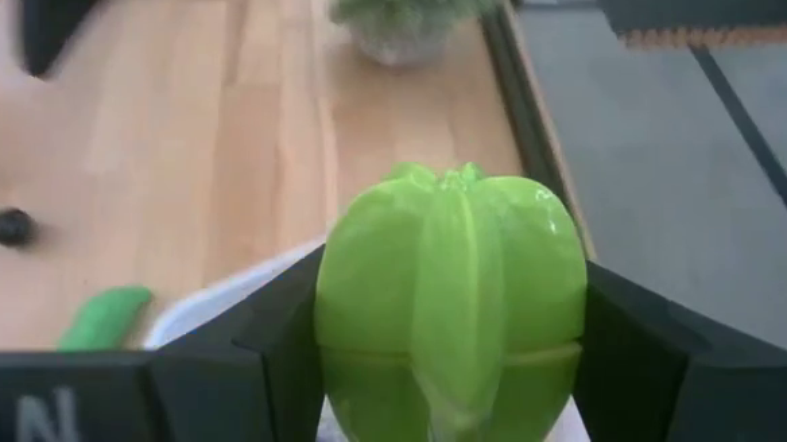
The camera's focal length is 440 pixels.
The horizontal direction the dark ball must move in the image to reach the green fruit at pixel [452, 287] is right.
the dark ball is the destination; in depth from the camera, the green fruit at pixel [452, 287] goes farther
